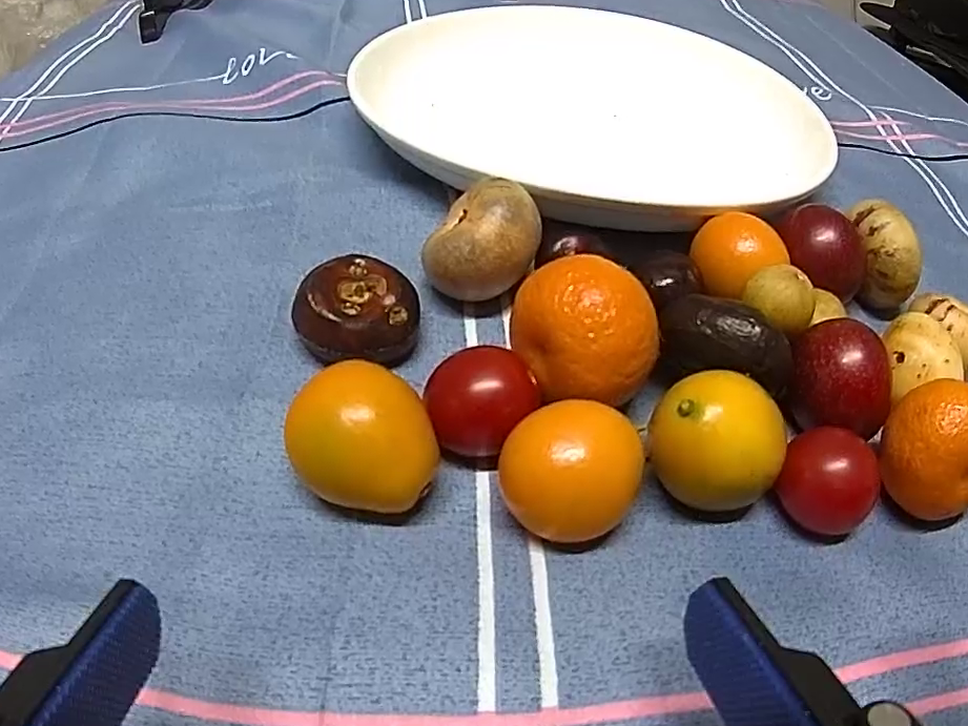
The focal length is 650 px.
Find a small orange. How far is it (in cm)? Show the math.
Position in the image: (580, 322)
Endpoints: (509, 321), (658, 335)
Apparent span = sqrt((658 - 509)**2 + (335 - 321)**2) = 150 px
Physical span ~ 4.3 cm
Depth = focal length * physical span / apparent span = 650 * 4.3 / 150 = 18.6 cm
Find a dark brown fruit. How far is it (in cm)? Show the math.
Position in the image: (353, 308)
Endpoints: (292, 306), (419, 312)
Apparent span = sqrt((419 - 292)**2 + (312 - 306)**2) = 127 px
Physical span ~ 4.1 cm
Depth = focal length * physical span / apparent span = 650 * 4.1 / 127 = 21.0 cm
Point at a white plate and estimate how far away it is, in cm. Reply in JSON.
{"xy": [633, 123], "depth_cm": 31.7}
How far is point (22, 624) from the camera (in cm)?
14.4
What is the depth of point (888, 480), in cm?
15.8
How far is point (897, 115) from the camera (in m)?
0.349
